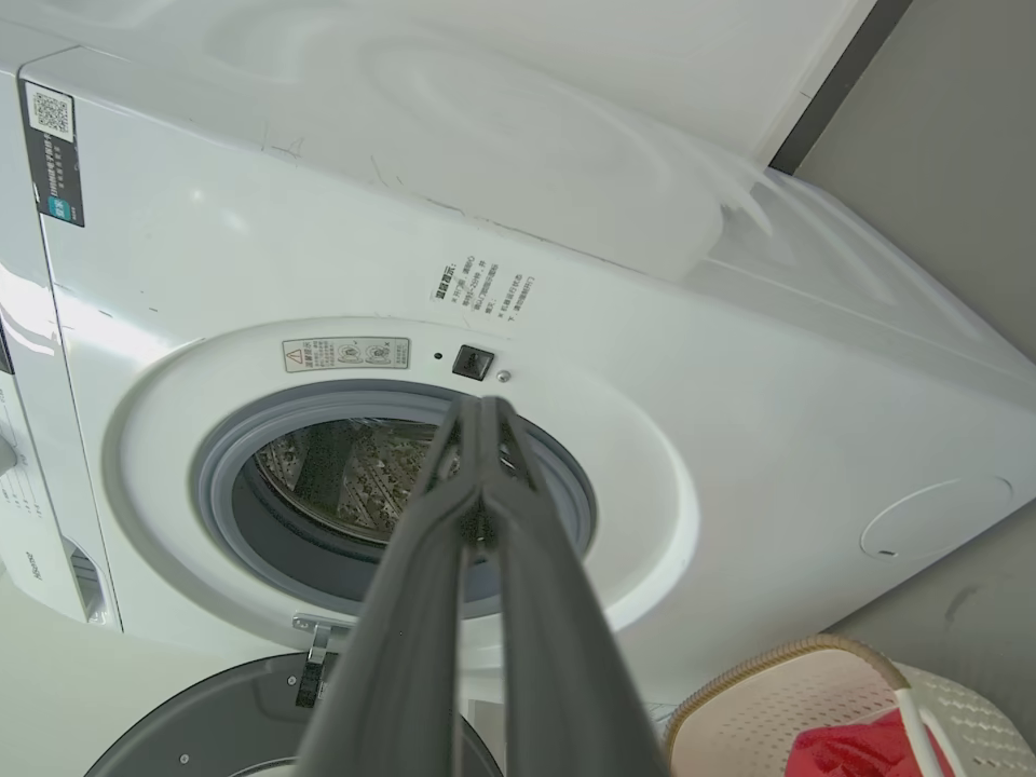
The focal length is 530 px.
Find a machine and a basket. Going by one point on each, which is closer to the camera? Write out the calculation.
Machine: at (263, 225), depth ≈ 26.0 cm
Basket: at (819, 683), depth ≈ 45.6 cm
Comparison: 26.0 < 45.6
Closer: machine
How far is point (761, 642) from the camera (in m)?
0.554
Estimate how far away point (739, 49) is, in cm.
71.7
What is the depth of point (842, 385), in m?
0.319
